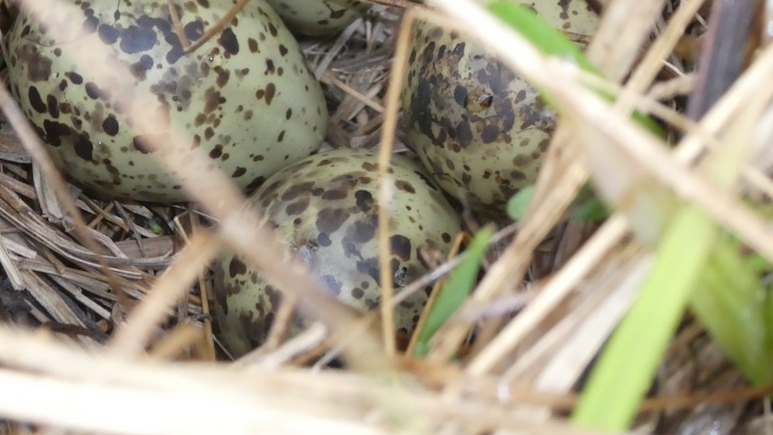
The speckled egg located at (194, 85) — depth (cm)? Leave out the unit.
18.7
